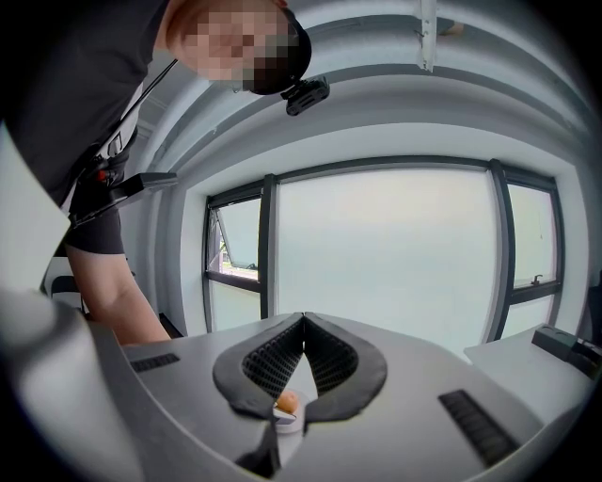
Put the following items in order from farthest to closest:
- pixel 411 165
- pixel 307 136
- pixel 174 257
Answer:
pixel 174 257 > pixel 411 165 > pixel 307 136

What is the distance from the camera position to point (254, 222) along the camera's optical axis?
50.07 inches

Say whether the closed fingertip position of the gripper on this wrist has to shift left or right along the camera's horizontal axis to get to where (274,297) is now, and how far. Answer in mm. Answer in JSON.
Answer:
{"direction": "left", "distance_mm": 215}

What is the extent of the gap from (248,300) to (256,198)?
887mm

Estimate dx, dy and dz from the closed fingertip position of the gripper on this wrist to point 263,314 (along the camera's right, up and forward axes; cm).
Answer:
(-29.2, -50.6, 87.1)

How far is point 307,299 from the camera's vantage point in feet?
3.139

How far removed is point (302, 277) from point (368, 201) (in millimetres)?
662

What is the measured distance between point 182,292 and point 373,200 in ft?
6.006

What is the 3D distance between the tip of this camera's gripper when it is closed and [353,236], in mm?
813

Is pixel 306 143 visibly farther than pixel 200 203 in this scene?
No

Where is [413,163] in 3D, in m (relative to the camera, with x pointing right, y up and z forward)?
(0.654, 0.461, 0.664)

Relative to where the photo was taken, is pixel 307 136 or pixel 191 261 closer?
pixel 307 136

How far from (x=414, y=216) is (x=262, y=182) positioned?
43.10 inches

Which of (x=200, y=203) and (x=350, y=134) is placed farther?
(x=200, y=203)

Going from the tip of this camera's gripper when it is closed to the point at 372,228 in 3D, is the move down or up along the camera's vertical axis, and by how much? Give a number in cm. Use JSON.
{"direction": "up", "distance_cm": 12.7}

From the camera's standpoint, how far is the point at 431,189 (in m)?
0.664

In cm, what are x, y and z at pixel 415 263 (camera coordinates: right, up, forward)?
(64.7, -13.2, 69.9)

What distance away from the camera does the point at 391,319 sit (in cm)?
73.0

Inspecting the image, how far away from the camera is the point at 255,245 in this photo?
131.5 cm

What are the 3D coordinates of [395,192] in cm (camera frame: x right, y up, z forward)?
(55.9, 29.3, 75.7)

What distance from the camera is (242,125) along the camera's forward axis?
2.432 ft

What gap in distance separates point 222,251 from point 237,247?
0.843 ft

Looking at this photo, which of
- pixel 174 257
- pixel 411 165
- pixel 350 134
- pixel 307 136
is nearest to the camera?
pixel 350 134

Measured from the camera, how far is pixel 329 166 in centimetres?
86.2

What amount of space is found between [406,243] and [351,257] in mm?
343

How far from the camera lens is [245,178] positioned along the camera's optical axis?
1048 millimetres

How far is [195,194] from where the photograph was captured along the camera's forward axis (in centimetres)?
122.9
